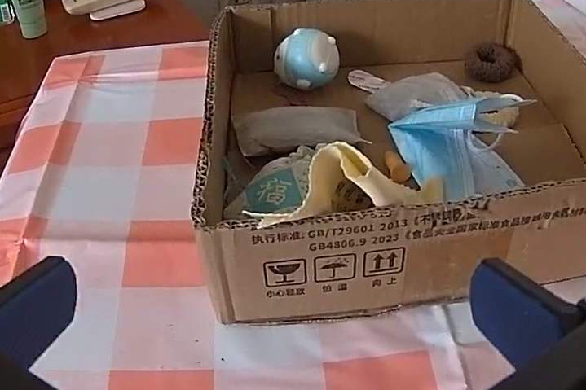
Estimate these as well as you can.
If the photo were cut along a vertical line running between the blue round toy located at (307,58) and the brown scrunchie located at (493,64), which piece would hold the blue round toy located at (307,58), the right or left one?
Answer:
left
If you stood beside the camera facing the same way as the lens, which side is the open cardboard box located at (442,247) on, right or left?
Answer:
right
